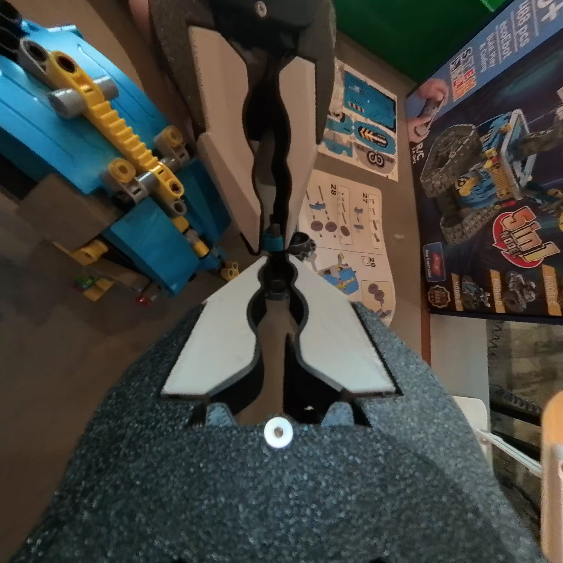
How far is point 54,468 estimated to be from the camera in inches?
6.04

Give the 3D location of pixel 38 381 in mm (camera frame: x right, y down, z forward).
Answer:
(-158, 65, 153)

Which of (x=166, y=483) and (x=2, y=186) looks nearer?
(x=166, y=483)

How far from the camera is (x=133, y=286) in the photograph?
0.406ft

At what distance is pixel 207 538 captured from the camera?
3.8cm

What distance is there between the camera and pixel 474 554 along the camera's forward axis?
3.7 cm

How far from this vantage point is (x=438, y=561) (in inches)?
1.43

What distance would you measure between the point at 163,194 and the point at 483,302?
34.0cm

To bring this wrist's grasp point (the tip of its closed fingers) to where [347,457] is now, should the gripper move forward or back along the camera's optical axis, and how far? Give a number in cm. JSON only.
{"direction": "back", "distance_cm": 10.5}

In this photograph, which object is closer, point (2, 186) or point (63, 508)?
point (63, 508)

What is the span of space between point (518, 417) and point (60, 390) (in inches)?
80.90

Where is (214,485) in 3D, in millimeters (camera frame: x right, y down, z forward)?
(-13, 38, 44)

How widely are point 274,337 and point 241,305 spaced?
0.477 feet

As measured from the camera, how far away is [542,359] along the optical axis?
2.125 m

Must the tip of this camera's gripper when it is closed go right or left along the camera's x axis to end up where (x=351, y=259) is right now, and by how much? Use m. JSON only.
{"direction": "right", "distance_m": 0.081}

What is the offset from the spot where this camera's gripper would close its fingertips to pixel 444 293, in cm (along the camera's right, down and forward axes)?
(22.0, 3.2, 16.6)

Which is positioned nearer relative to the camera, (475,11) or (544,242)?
(544,242)

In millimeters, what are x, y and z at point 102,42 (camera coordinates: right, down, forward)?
(-139, -185, 183)

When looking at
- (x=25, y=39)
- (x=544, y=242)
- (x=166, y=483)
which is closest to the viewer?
(x=166, y=483)

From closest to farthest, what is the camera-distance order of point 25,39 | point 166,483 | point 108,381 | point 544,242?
point 166,483 → point 25,39 → point 108,381 → point 544,242

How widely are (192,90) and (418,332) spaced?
0.357 metres

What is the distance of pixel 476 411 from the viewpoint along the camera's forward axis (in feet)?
1.212

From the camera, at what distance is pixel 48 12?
0.554 feet

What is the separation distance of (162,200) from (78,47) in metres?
0.066

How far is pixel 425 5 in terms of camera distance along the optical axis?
266mm

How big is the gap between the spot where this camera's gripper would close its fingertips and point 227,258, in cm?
7.9
